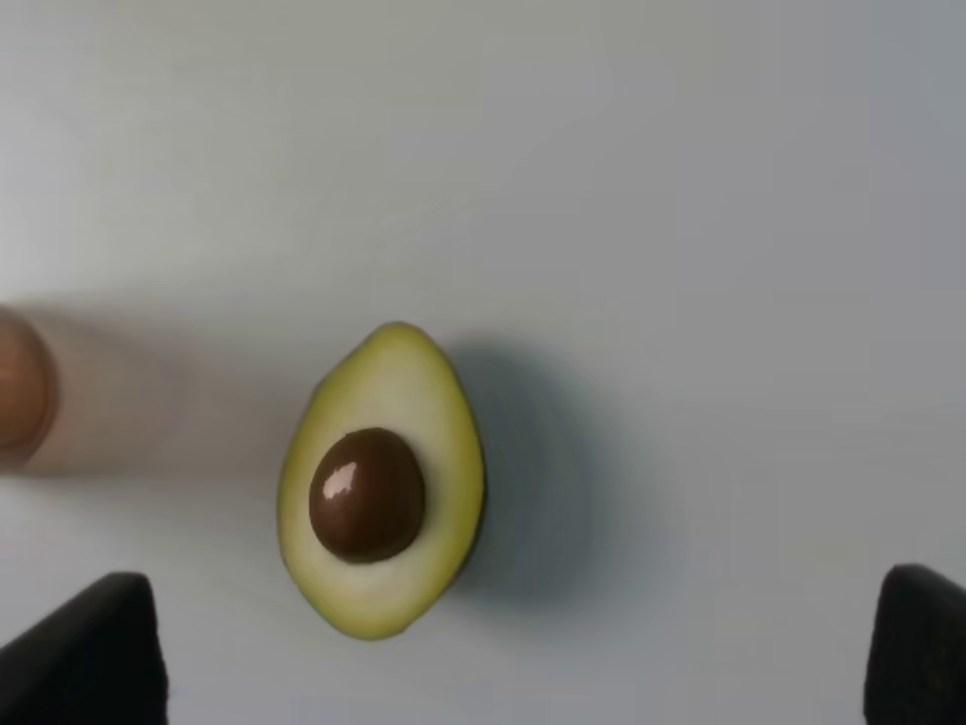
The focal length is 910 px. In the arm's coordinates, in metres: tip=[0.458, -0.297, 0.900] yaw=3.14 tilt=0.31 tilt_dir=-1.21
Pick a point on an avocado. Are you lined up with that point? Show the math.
Avocado: at (381, 487)
Spot straight below the gripper: (555, 404)
Error right in the image ≈ -0.049 m
Error up in the image ≈ -0.018 m
Image right, in the arm's axes = (cos(yaw), sin(yaw)) = (cos(3.14), sin(3.14)) = (-1.000, 0.002)
Image up, in the arm's axes = (-sin(yaw), cos(yaw)) = (-0.002, -1.000)
Move = error right × image right + error up × image up = -0.049 × (-1.000, 0.002) + (-0.018) × (-0.002, -1.000) = (0.049, 0.018) m
Goal = tip + move = (0.458, -0.297) + (0.049, 0.018) = (0.507, -0.279) m
Length of the move = √(0.049² + 0.018²) = 0.052 m
Lined up (within 0.02 m)? 0.052 ≥ 0.02, so no
